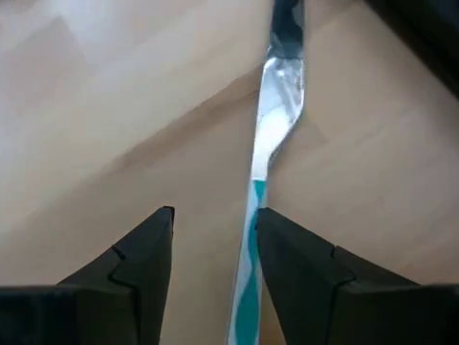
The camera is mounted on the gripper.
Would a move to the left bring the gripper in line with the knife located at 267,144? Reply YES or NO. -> NO
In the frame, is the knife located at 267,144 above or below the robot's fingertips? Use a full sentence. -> The knife located at 267,144 appears above the robot's fingertips in the frame.
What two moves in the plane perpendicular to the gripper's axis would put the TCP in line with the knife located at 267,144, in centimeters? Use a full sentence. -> The in-plane displacement from the gripper axis to the knife located at 267,144 amounts to 2.1 centimeters to the right and 2.1 centimeters up.
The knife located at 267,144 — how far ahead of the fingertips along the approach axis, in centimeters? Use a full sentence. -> The forward offset of the knife located at 267,144 from the gripper's fingertips along the tool axis is 2.9 centimeters.
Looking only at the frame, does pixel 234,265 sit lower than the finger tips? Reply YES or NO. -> YES.
